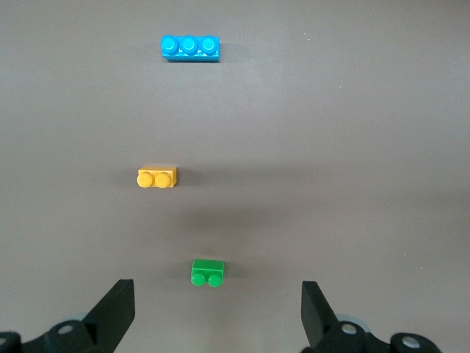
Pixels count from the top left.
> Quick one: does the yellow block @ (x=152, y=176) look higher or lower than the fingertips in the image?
The yellow block @ (x=152, y=176) is higher in the image.
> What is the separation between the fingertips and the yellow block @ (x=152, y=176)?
The yellow block @ (x=152, y=176) is 373 mm away.
